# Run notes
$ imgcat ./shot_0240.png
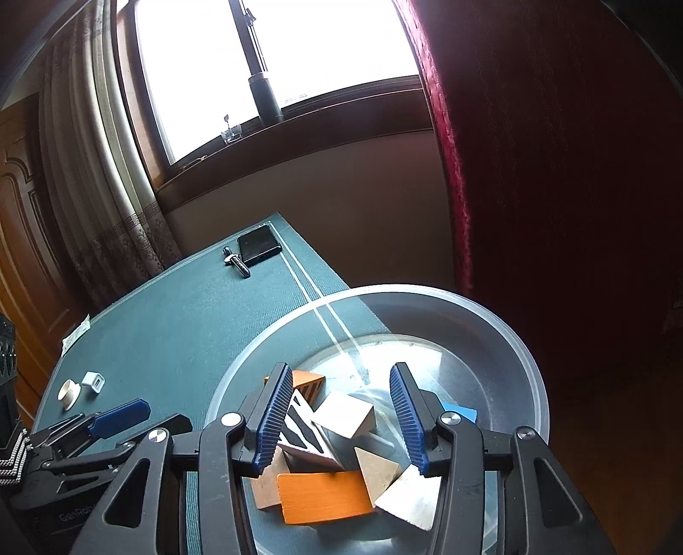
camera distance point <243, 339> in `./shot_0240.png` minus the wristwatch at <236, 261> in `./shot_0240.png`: -14.1 centimeters.
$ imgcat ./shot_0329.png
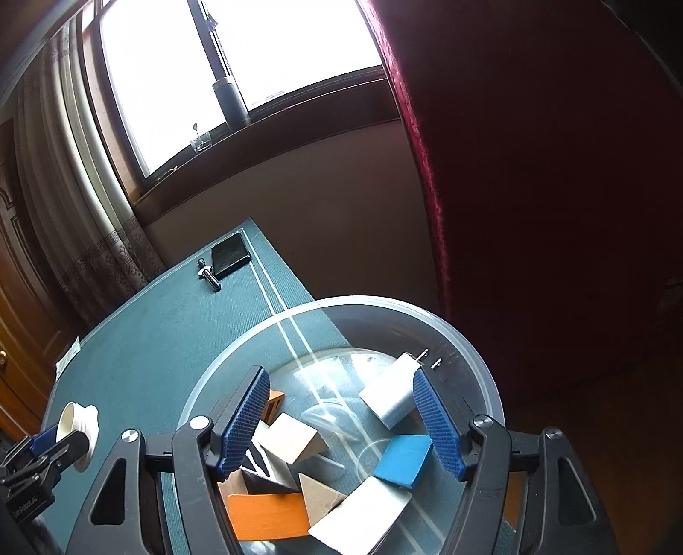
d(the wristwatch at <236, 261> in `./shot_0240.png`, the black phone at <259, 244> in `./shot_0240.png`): 7.1 centimeters.
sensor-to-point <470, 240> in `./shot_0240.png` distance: 41.8 centimeters.
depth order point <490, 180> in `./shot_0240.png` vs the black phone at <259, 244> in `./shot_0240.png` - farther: The black phone at <259, 244> in `./shot_0240.png`.
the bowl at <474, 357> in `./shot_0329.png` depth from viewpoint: 14.3 centimeters.
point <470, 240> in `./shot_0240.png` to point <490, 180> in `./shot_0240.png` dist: 11.6 centimeters.
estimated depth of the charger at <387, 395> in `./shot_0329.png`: 15.5 centimeters.
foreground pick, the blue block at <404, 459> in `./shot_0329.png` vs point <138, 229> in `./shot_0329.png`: The blue block at <404, 459> in `./shot_0329.png`.
